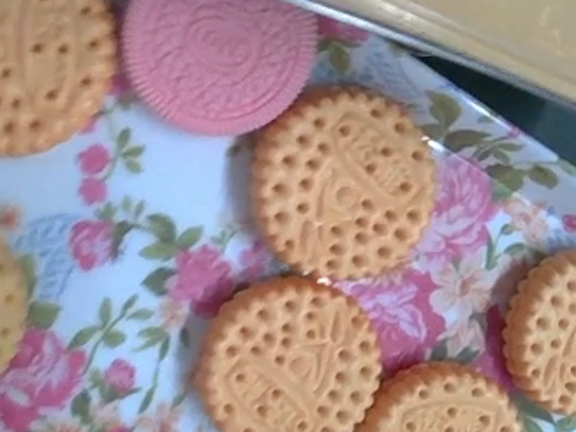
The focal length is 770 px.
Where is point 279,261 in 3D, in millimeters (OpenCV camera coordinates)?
(-3, 12, 198)

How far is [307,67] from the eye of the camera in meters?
0.179

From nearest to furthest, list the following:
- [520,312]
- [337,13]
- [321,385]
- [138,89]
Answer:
[337,13] → [138,89] → [321,385] → [520,312]

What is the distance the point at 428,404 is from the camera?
0.208 m

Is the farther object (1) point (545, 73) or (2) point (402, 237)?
(2) point (402, 237)

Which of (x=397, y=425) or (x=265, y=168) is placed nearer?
(x=265, y=168)

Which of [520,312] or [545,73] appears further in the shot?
[520,312]

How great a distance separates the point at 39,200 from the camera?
0.578 feet

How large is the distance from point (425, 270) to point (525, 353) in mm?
35

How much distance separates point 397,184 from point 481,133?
26 mm

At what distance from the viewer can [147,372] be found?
191 millimetres

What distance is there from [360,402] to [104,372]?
2.59 inches

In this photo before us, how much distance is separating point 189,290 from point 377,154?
57 millimetres

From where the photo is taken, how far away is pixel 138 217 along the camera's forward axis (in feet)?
0.605

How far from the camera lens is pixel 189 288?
191 mm

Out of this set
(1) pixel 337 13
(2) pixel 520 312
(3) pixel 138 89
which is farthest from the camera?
(2) pixel 520 312

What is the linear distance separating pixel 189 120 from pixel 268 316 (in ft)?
0.168

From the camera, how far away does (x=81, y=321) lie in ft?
0.601

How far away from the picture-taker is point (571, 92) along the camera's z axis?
153mm

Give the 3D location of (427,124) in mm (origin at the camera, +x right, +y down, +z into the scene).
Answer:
(35, -23, 205)

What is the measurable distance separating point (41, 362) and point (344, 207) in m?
0.083

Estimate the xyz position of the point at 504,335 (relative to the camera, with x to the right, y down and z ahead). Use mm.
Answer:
(59, 33, 221)

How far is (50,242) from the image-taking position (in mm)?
178
